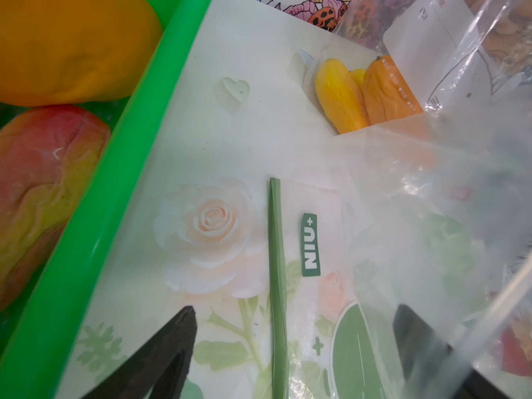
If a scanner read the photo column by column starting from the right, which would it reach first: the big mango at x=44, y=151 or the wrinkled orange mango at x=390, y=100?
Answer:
the wrinkled orange mango
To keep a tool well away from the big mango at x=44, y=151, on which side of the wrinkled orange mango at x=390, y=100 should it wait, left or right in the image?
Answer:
right
